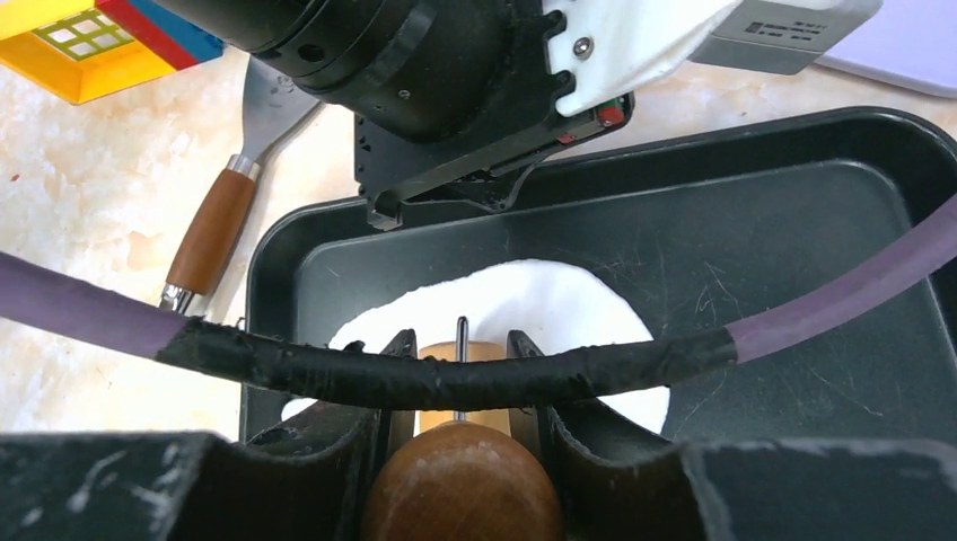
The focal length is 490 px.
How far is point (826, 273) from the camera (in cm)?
22.3
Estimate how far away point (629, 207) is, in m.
0.254
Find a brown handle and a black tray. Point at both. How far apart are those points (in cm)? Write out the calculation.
Brown handle: at (201, 259), depth ≈ 28.6 cm
Black tray: at (716, 220), depth ≈ 24.2 cm
Difference across the image ≈ 28.3 cm
Depth difference = 28.6 - 24.2 = 4.4 cm
Total distance = √(difference across the image² + depth difference²) = √(28.3² + 4.4²) = 28.6 cm
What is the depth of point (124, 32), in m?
0.355
